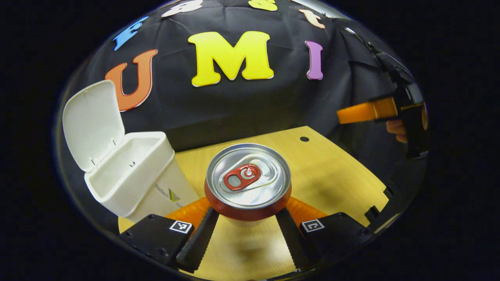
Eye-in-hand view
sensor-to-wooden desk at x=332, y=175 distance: 41 centimeters
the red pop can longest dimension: 3 centimeters
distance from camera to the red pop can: 9 centimeters
